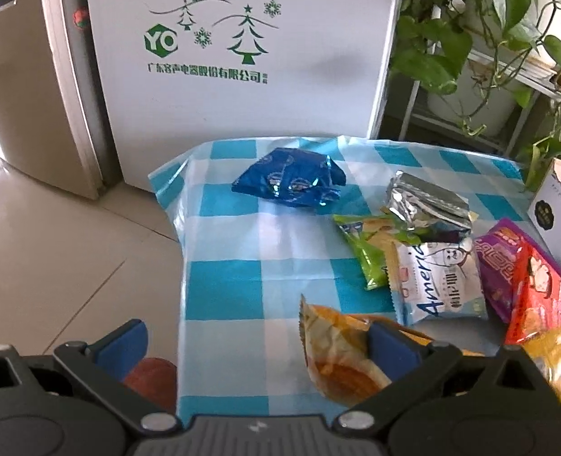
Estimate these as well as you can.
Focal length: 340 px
Estimate the distance between the camera and the blue checked cloth at (243, 265). I need it in centimeters. Return JSON.
Answer: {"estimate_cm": 26.2}
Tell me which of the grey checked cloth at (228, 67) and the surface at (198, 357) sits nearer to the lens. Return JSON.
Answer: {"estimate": null}
How far away does the surface at (71, 23) sit from the point where this was shot? I need it in centimeters. Return JSON.
Answer: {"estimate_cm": 46.5}
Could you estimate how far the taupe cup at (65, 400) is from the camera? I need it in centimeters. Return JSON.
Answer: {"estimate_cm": null}
